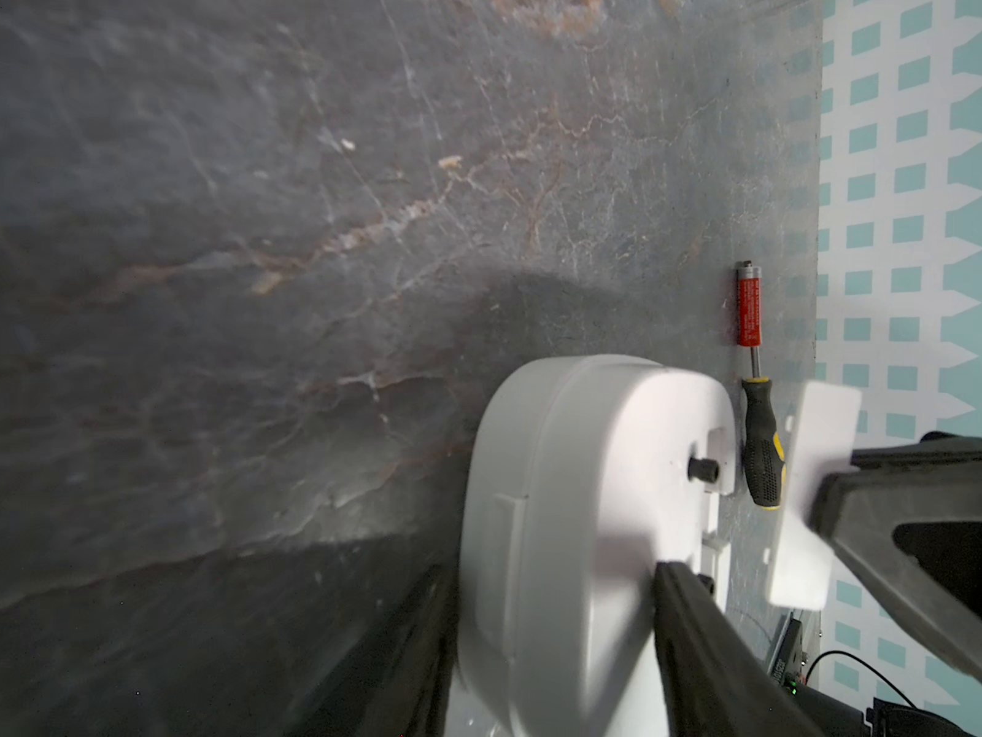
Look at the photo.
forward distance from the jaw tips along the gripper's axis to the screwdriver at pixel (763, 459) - 15.5 cm
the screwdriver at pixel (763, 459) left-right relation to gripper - Right
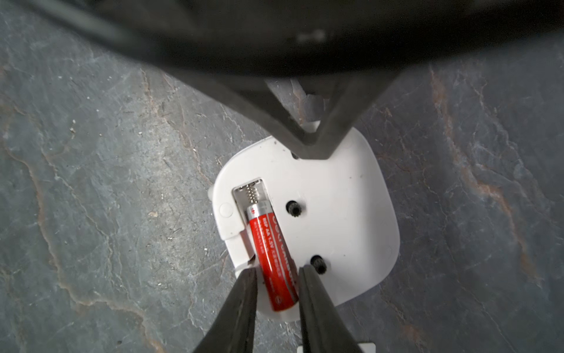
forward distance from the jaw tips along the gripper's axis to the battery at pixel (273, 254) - 0.9 cm
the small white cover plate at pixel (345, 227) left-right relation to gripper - Right
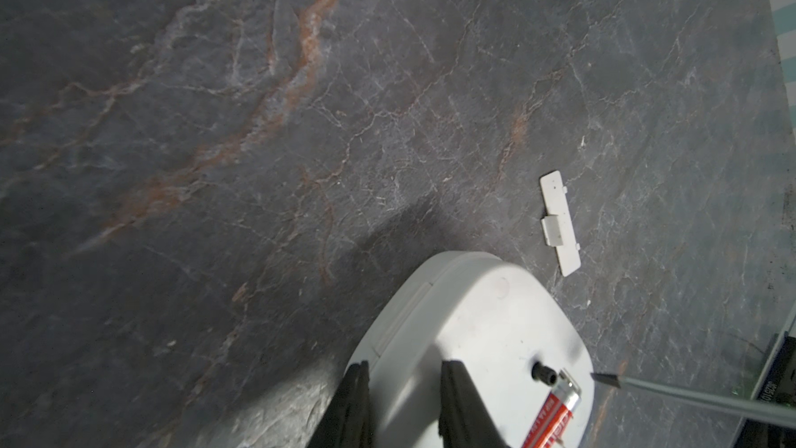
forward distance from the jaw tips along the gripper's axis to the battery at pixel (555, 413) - 1.3 cm
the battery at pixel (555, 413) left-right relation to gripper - Right
